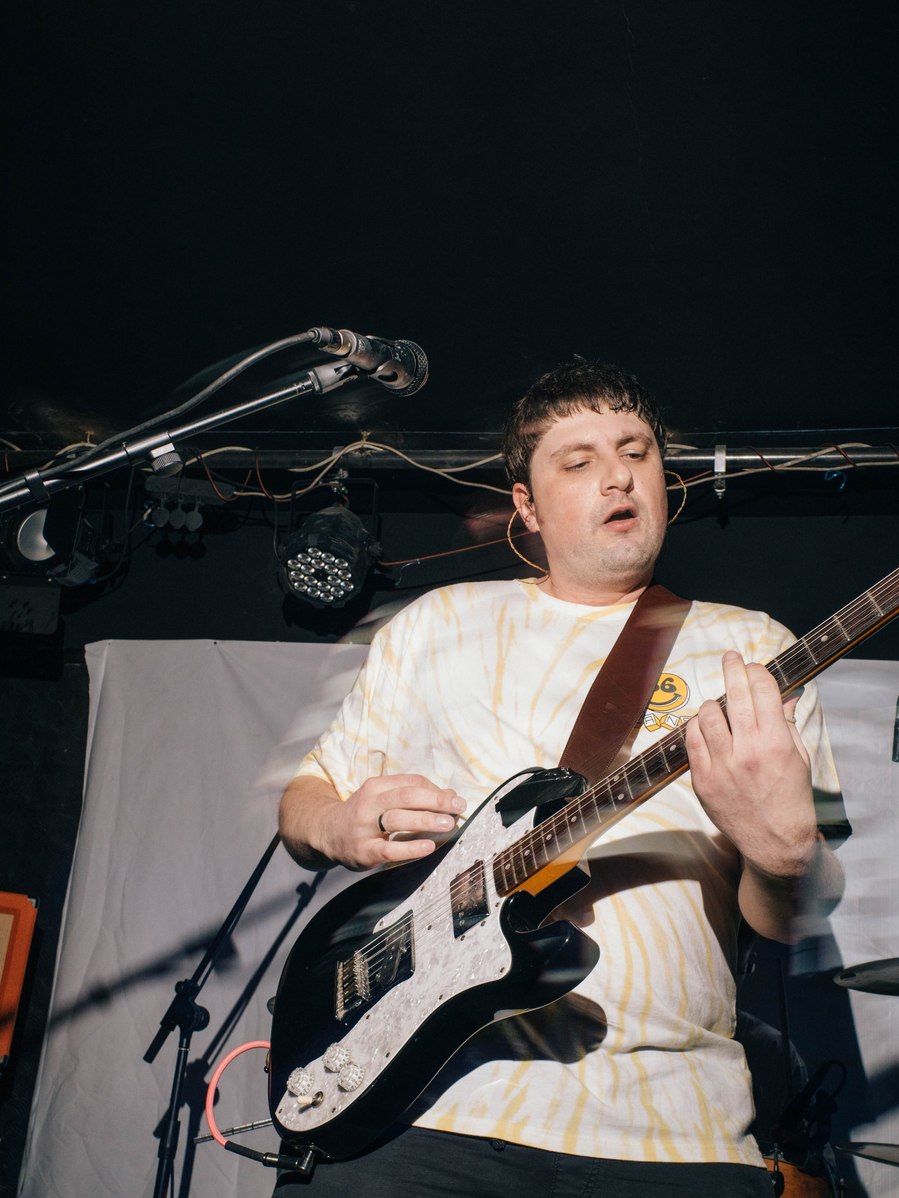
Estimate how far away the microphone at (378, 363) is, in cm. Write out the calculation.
Edge pixels: (311, 338), (427, 360)
Real size across the view ≈ 9.9 cm
Apparent size = √((427 - 311)² + (360 - 338)²) = 118 px
Focal length ≈ 1250 px
Depth = focal length · real size / apparent size = 1250 · 9.9 / 118 = 104.9 cm
